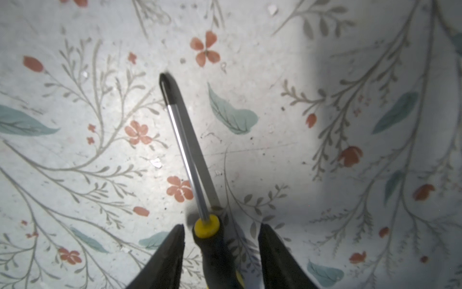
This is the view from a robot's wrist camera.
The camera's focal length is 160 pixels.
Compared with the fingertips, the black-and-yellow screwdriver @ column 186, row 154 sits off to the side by 2 cm left.
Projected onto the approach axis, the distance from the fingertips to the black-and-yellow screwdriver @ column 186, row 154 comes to 1 cm.
